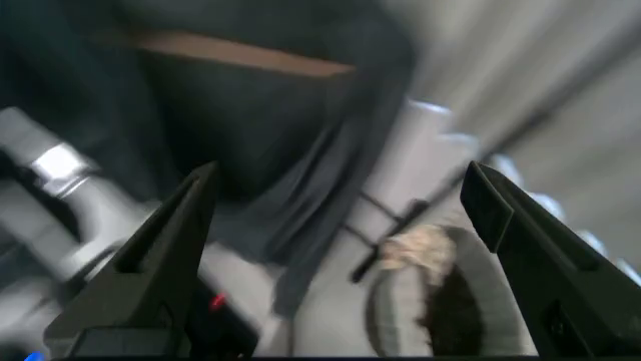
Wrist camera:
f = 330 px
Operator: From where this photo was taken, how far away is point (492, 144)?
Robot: 129.4 centimeters.
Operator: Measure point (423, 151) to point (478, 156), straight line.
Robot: 23.7 centimeters.
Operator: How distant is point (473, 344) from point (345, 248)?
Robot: 47.4 centimeters.
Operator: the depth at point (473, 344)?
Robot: 91.8 centimeters.
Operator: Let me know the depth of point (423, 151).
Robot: 135.3 centimeters.
